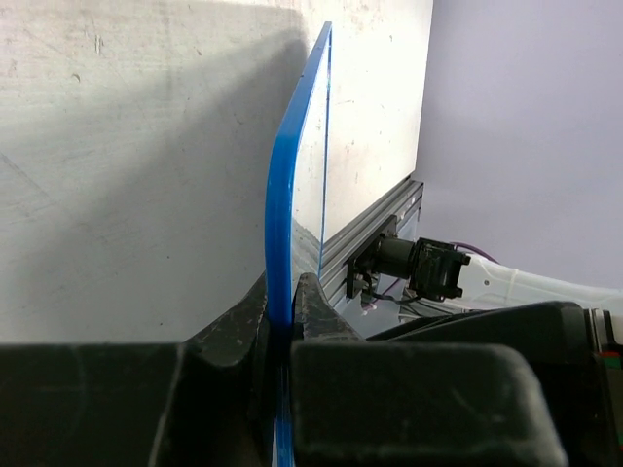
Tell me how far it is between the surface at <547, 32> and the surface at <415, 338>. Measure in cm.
Approximately 70.2 centimetres.
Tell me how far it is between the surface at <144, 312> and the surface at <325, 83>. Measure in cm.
Approximately 26.9 centimetres.
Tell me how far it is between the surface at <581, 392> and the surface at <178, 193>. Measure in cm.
Approximately 22.1 centimetres.
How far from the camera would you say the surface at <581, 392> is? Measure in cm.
Maybe 12.8 centimetres.
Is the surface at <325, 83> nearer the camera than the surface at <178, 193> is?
No
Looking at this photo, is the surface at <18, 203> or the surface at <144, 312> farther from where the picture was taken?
My answer is the surface at <144, 312>.
